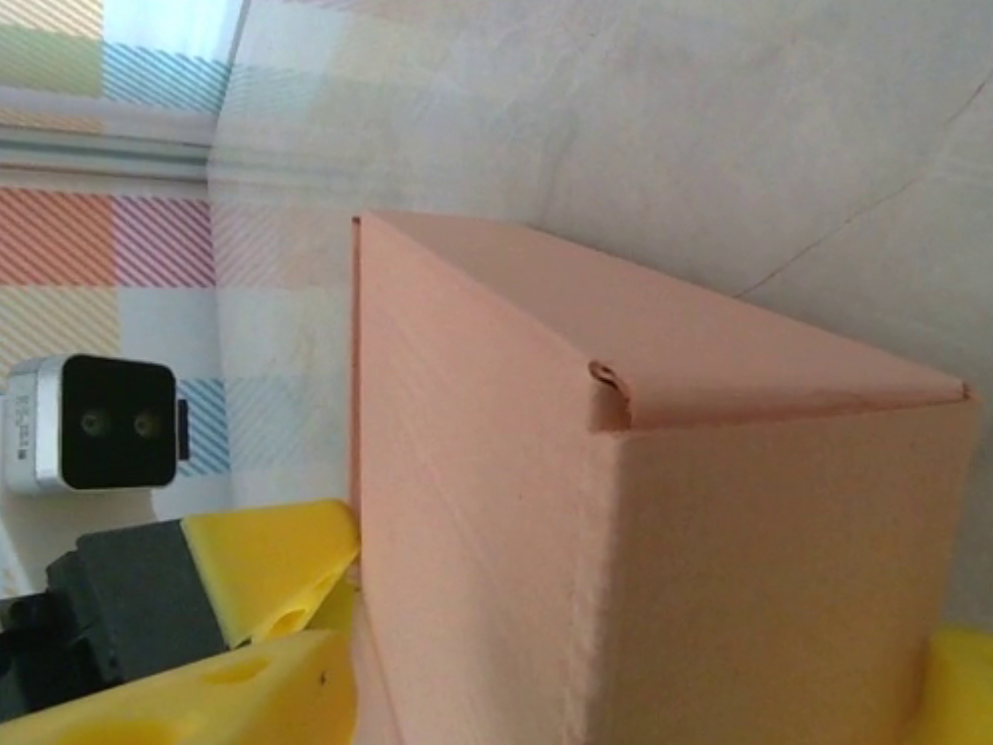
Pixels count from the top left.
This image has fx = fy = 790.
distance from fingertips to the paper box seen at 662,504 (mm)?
35
